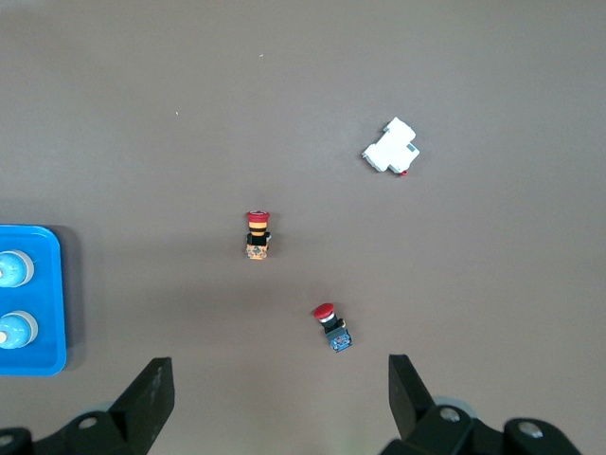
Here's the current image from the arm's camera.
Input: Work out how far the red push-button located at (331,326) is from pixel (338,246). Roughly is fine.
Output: 0.13 m
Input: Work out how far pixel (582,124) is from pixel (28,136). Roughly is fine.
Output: 0.92 m
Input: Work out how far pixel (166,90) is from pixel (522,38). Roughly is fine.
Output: 0.58 m
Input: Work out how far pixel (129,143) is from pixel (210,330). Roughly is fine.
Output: 0.35 m
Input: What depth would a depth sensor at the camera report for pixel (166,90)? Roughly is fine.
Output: 0.60 m
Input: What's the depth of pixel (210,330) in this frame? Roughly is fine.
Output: 0.65 m
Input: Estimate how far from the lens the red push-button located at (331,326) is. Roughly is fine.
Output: 0.62 m
